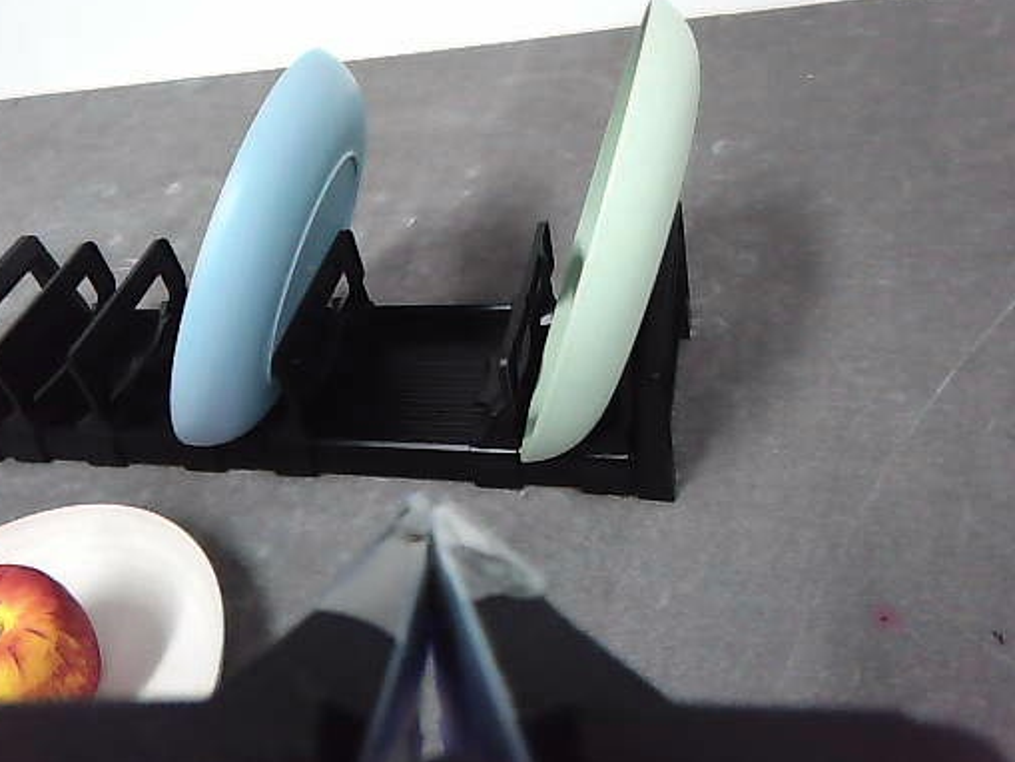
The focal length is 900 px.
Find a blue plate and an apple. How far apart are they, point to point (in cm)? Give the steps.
Blue plate: at (290, 188), depth ~ 35.6 cm
Apple: at (2, 637), depth ~ 35.4 cm
Offset across the image ~ 20.9 cm
Depth offset = 35.6 - 35.4 = 0.2 cm
Distance = sqrt(offset across the image**2 + depth offset**2) = sqrt(20.9**2 + 0.2**2) = 20.9 cm
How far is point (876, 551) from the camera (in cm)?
35.9
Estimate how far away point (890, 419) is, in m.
0.403
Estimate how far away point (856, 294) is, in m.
0.463
